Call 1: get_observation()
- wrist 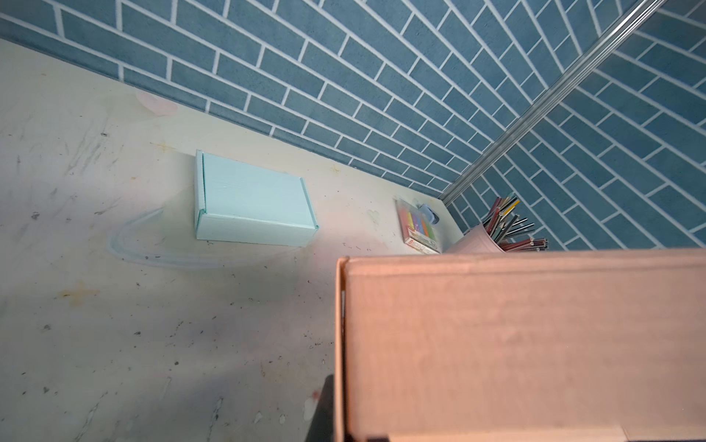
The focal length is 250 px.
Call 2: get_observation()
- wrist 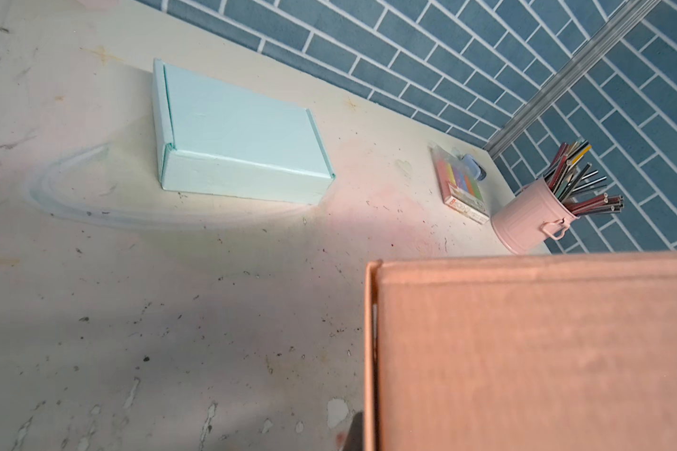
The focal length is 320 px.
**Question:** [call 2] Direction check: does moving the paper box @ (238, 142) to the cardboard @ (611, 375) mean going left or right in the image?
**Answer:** right

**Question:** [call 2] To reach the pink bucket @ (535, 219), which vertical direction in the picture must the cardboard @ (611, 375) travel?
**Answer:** up

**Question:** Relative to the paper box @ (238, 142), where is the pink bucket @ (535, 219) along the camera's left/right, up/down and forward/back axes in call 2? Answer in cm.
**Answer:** right by 40.1 centimeters / down by 4.8 centimeters / forward by 27.0 centimeters

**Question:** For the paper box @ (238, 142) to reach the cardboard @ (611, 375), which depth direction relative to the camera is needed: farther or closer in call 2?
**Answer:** closer

